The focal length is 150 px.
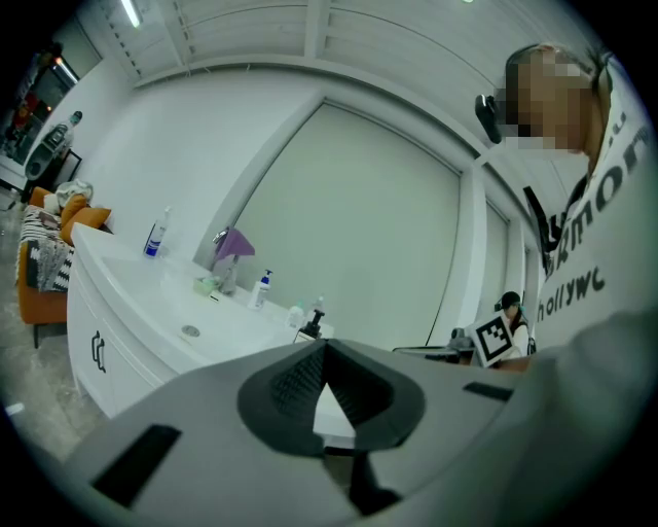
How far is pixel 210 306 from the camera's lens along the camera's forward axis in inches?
19.74

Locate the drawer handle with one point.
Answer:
(99, 351)

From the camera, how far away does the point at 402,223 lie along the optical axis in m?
1.022

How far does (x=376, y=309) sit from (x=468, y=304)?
2.247 ft

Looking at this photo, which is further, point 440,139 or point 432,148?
point 432,148

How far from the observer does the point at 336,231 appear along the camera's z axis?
94.4cm

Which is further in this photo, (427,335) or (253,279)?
(427,335)

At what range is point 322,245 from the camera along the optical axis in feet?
3.020

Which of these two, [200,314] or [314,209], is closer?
[200,314]

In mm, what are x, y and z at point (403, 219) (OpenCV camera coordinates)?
(545, -318, 1027)

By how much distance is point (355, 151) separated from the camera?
1044 millimetres

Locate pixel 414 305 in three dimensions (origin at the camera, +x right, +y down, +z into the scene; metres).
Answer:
(0.600, 0.284, 0.967)

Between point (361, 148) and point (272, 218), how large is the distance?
896 mm

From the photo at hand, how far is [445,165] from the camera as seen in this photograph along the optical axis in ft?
3.903

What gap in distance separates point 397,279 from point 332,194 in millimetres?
707

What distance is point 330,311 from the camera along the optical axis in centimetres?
88.3

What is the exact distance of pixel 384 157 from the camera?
107.7 centimetres

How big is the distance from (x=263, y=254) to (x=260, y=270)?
0.092 meters
